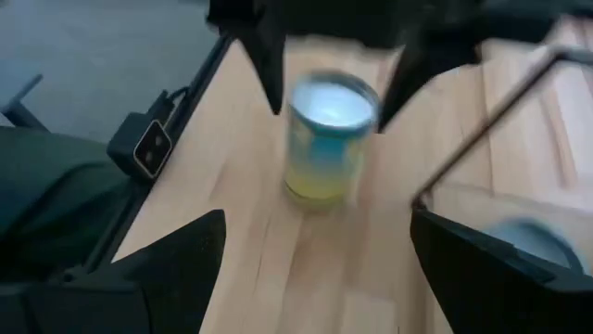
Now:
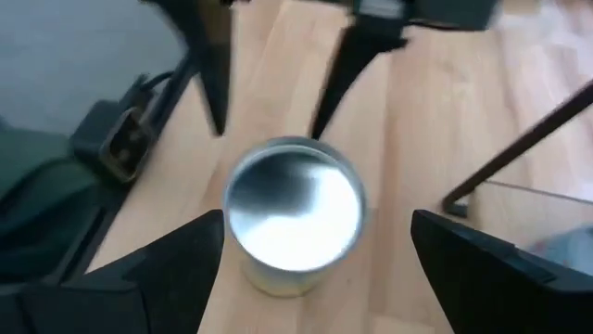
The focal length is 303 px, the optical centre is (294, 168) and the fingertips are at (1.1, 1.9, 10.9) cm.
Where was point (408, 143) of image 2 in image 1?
[387, 150]
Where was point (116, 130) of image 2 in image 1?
[144, 136]
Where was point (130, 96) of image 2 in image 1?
[156, 107]
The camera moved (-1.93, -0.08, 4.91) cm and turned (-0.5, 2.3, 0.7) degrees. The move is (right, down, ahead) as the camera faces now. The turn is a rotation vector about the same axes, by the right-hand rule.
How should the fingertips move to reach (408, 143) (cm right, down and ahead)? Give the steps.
Match in image 1: (387, 150)
Lens distortion: small
Corrected for the turn = (387, 150) rotated by (0.5, -2.3, -0.7) degrees = (374, 147)
Parallax in x = 374 - 408 = -34 px
Pixels from centre = 374 - 294 = 80 px
Depth = (focal length * move right - pixels from centre * move ahead) / parallax = (303 * (-1.93) - 80 * 4.91) / (-34) = (-584.79 - 392.8) / (-34) = -977.59 / (-34) = 28.8 cm
Right of the camera = (x - centre x) * depth / focal length = (408 - 294) * 28.8 / 303 = 10.8 cm
Down from the camera = (y - centre y) * depth / focal length = (143 - 168) * 28.8 / 303 = -2.4 cm
Offset = (right, down, depth) - fingertips = (10.8, -2.4, 28.8) - (1.1, 1.9, 10.9) = (9.7, -4.3, 17.9) cm
Would closing now pinch that exact spot? no
